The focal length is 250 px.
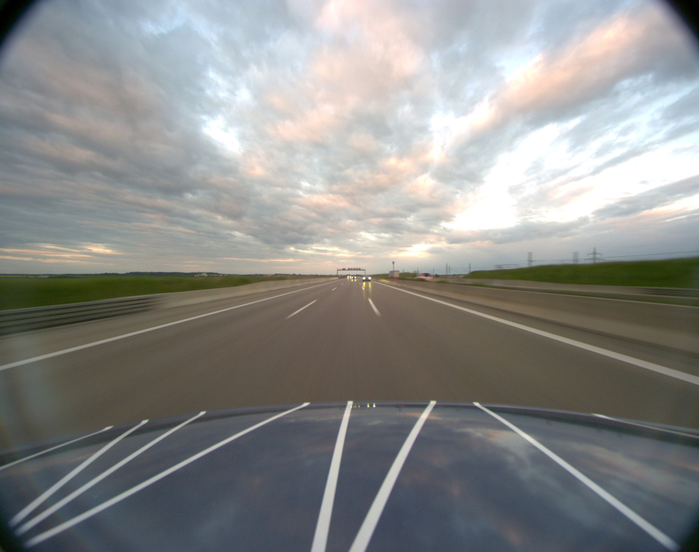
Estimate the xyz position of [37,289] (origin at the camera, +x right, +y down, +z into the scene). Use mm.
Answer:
(-12890, 462, 10110)

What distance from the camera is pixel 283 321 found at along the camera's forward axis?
934 centimetres

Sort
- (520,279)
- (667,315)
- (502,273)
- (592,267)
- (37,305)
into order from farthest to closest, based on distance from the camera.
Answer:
(502,273) > (520,279) > (592,267) > (37,305) > (667,315)

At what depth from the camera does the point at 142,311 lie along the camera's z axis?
11561 mm

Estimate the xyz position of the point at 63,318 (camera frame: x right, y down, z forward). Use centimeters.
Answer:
(-1179, 165, 1006)

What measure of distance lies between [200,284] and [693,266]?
42927 mm

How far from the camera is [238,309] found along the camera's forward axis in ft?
42.5

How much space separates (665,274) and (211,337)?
36.5 meters

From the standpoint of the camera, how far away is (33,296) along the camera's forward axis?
32.6ft

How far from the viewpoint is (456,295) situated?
1410 cm

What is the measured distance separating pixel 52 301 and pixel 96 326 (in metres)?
3.10

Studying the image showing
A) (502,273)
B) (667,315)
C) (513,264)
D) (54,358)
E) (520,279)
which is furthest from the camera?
(513,264)

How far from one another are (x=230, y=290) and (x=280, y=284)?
13.2 m

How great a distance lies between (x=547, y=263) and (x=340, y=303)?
42749 mm

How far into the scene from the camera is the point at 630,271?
26.1m

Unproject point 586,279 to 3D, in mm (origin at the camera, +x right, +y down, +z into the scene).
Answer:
(28607, 71, 29834)

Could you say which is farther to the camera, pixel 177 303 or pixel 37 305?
pixel 177 303

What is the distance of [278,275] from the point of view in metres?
43.9

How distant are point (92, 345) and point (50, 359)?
113 cm

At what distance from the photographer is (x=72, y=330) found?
858cm

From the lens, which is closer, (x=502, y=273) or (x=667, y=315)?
(x=667, y=315)

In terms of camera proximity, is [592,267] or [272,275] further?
[272,275]

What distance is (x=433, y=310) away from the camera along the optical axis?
1082 centimetres
